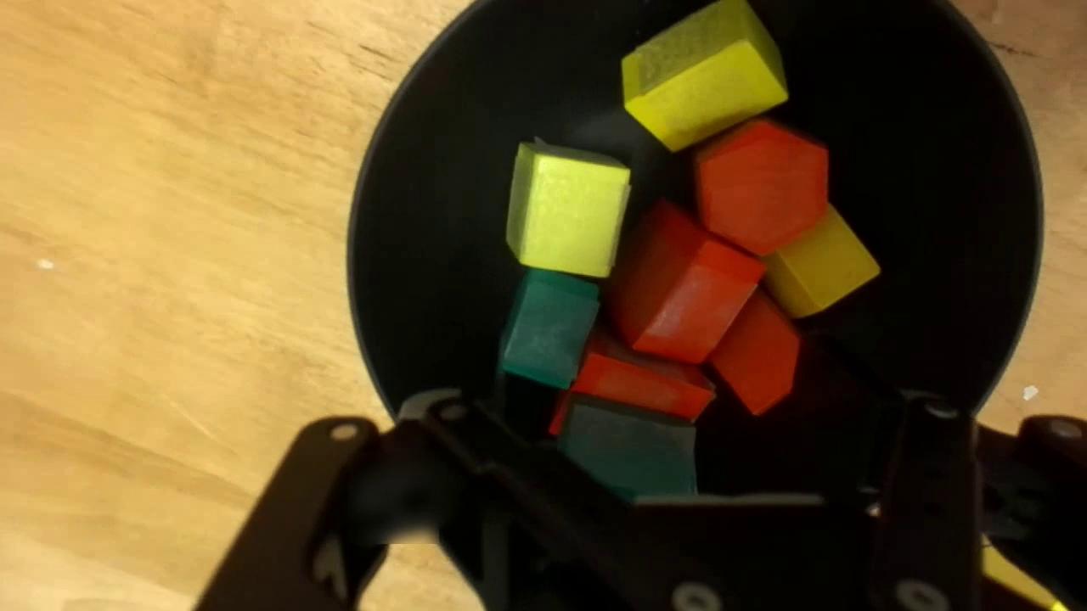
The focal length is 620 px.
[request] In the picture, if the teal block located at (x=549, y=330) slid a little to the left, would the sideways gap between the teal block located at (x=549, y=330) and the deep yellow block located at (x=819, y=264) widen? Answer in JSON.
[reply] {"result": "yes"}
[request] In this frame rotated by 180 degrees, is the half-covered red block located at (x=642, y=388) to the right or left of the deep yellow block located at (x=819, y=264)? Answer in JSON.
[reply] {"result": "right"}
